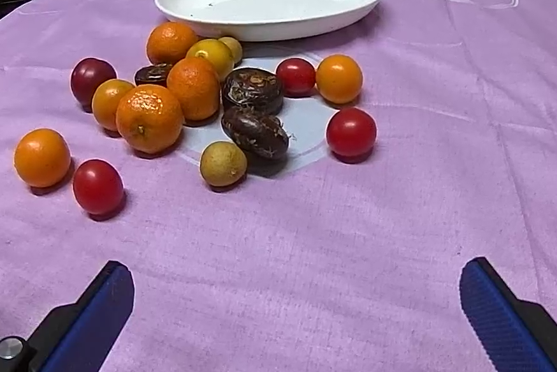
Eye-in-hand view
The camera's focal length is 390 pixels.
What horizontal direction, left or right, takes the small yellow fruit seen at column 224, row 162 to the red tomato seen at column 352, row 130 in this picture?
right

I'm curious, is the red tomato seen at column 352, row 130 narrower than 60 mm?
yes

Does the width of the small yellow fruit seen at column 224, row 162 fall short of 50 mm?
yes

